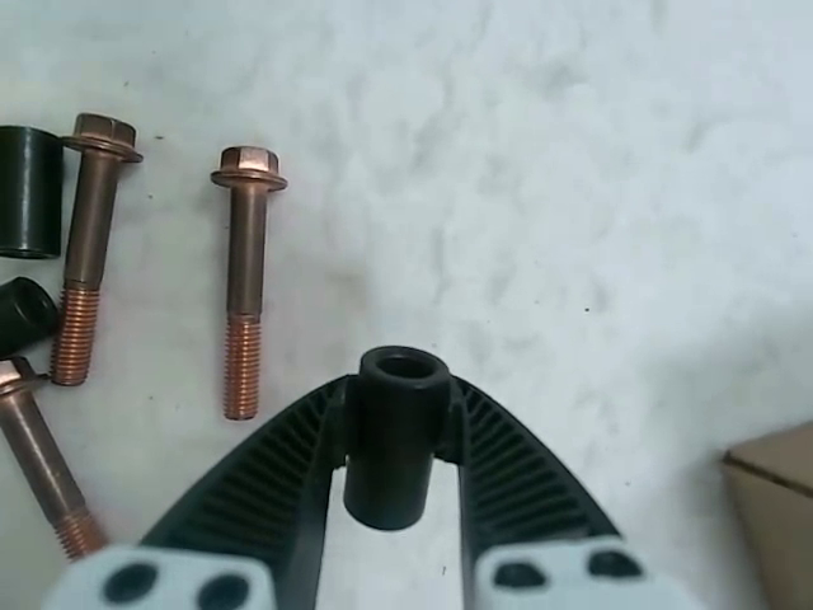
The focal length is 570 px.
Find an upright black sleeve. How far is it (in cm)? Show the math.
Pixel: (398, 439)
Opposite edges: (403, 347), (403, 529)
Size in the image = 529 - 347 = 182 px
Actual size ≈ 4.0 cm
Distance from the camera = focal length × actual size / size in the image = 570 × 4.0 / 182 = 12.5 cm
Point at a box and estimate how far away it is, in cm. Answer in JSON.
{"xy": [774, 508], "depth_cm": 14.0}
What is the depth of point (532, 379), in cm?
16.2
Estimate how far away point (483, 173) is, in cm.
16.4
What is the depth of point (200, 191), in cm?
16.4
